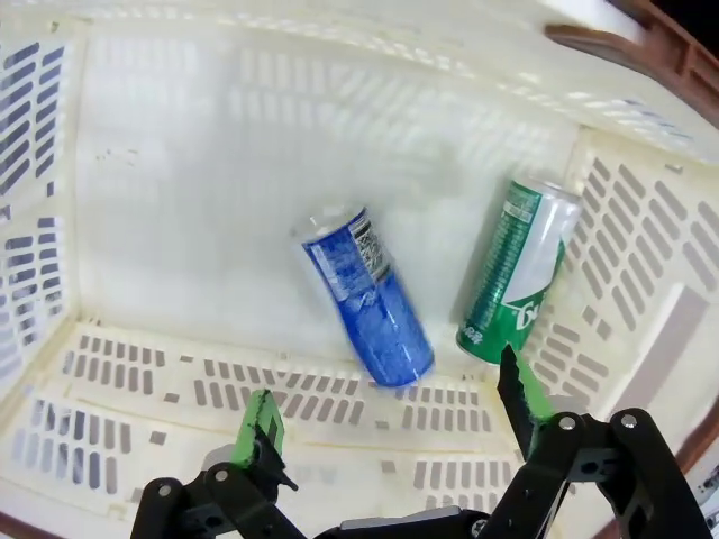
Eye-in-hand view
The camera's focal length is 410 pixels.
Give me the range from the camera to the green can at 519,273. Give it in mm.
256
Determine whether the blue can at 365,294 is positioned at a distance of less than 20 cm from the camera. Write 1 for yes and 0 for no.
0
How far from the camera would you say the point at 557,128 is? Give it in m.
0.255
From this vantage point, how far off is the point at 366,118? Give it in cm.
24.5
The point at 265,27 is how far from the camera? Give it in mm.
209
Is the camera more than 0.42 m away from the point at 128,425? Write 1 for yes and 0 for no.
0
